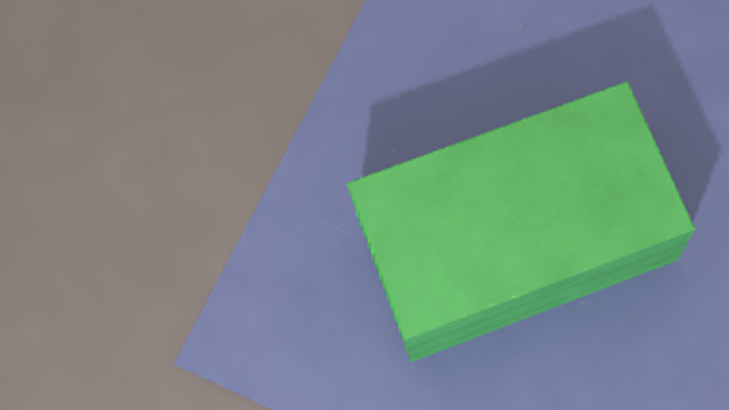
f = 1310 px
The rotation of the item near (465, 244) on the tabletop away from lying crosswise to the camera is 19°.
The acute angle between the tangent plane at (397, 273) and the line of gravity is 90°.
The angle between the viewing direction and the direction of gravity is 18°.
